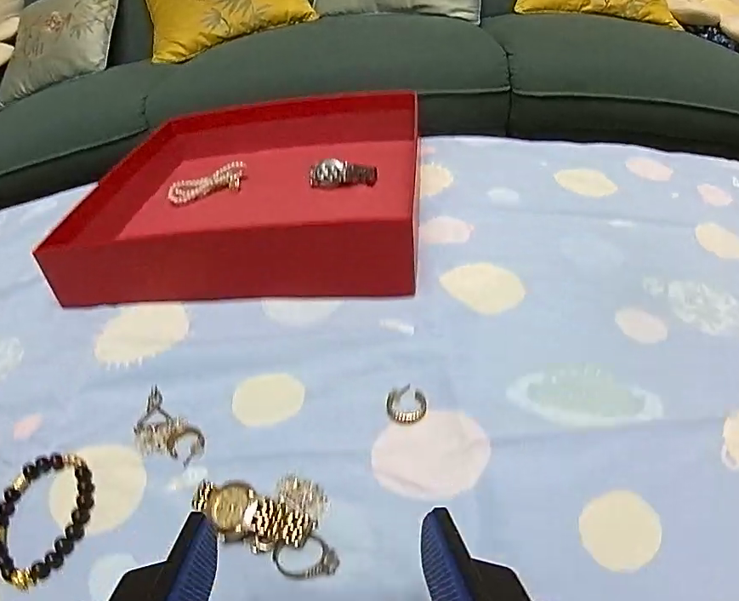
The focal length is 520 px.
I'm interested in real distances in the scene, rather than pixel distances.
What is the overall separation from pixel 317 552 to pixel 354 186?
0.954 ft

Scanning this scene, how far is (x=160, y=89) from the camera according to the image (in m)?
0.963

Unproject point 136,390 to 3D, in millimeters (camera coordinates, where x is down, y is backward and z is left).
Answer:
(44, -249, 120)

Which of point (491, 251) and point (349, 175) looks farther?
point (349, 175)

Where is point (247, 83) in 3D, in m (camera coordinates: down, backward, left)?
(-0.422, -0.926, 0.221)

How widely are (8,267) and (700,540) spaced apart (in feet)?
1.705

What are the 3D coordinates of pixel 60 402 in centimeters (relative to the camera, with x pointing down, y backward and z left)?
(5.1, -24.7, 16.9)

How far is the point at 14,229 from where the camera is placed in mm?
453

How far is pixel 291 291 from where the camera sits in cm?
29.1

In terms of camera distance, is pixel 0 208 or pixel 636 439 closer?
pixel 636 439

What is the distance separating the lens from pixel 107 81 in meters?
1.071

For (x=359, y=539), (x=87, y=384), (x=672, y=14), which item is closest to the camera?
(x=359, y=539)

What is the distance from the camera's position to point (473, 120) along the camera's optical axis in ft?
3.090

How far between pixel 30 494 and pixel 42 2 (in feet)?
5.559

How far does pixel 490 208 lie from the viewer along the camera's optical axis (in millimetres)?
358

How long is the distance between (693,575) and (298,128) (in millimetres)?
452

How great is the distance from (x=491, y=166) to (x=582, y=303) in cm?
18.1

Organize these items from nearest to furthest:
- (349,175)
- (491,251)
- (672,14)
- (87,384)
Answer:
1. (87,384)
2. (491,251)
3. (349,175)
4. (672,14)

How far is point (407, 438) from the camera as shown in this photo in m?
0.212

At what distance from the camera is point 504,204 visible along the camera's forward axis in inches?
14.18

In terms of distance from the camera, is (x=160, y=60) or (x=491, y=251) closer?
(x=491, y=251)

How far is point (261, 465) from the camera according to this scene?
20.6cm

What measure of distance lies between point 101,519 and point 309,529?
9.3 centimetres
